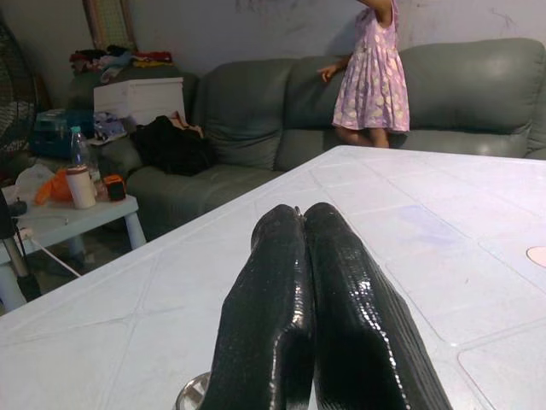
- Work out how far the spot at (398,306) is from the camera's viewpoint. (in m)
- 0.063 metres.
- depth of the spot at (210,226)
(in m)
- 0.434 metres.
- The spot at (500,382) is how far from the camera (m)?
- 0.210 metres.
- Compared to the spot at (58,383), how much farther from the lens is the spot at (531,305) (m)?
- 0.047 metres.
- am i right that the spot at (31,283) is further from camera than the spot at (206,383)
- Yes.
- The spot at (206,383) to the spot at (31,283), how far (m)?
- 0.899 metres.
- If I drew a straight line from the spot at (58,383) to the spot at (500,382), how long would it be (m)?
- 0.277 metres.
